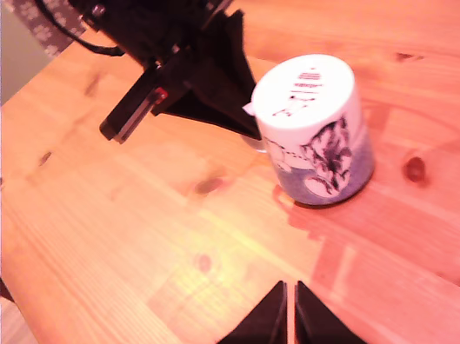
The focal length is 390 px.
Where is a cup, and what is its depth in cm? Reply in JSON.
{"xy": [306, 104], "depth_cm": 25.9}
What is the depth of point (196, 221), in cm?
36.4
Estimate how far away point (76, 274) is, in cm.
38.2
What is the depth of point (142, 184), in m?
0.422
